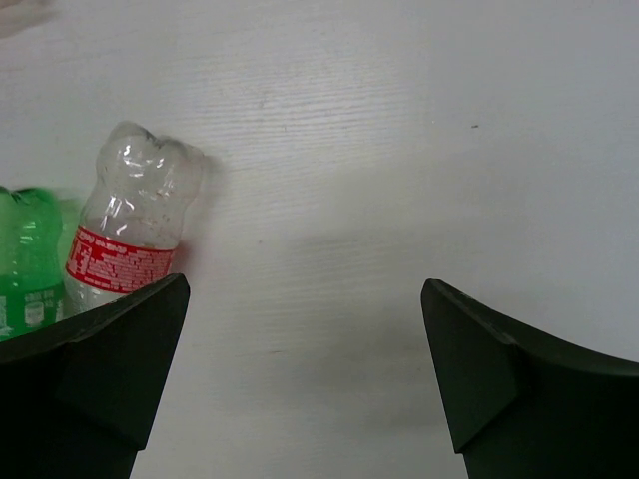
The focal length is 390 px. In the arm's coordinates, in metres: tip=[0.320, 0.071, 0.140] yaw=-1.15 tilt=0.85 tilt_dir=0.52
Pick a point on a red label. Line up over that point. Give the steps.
Red label: at (114, 266)
Going straight down, the gripper lands at: (331, 260)
Offset right in the picture ~ -0.124 m
Offset up in the picture ~ -0.001 m
Picture right, in the arm's axes = (cos(yaw), sin(yaw)) = (cos(-1.15), sin(-1.15)) = (0.408, -0.913)
Picture up, in the arm's axes = (-sin(yaw), cos(yaw)) = (0.913, 0.408)
Move = offset right * picture right + offset up * picture up = -0.124 * (0.408, -0.913) + (-0.001) * (0.913, 0.408) = (-0.052, 0.113) m
Target = tip + move = (0.320, 0.071) + (-0.052, 0.113) = (0.268, 0.184) m
Length of the move = sqrt((-0.052)**2 + 0.113**2) = 0.124 m
Already lined up (within 0.02 m)? 0.124 >= 0.02, so no
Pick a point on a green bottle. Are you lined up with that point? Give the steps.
Green bottle: at (32, 289)
Going straight down, the gripper lands at: (331, 260)
Offset right in the picture ~ -0.195 m
Offset up in the picture ~ -0.019 m
Picture right, in the arm's axes = (cos(yaw), sin(yaw)) = (cos(-1.15), sin(-1.15)) = (0.408, -0.913)
Picture up, in the arm's axes = (-sin(yaw), cos(yaw)) = (0.913, 0.408)
Move = offset right * picture right + offset up * picture up = -0.195 * (0.408, -0.913) + (-0.019) * (0.913, 0.408) = (-0.097, 0.170) m
Target = tip + move = (0.320, 0.071) + (-0.097, 0.170) = (0.223, 0.241) m
Length of the move = sqrt((-0.097)**2 + 0.170**2) = 0.196 m
Lined up (within 0.02 m)? 0.196 >= 0.02, so no
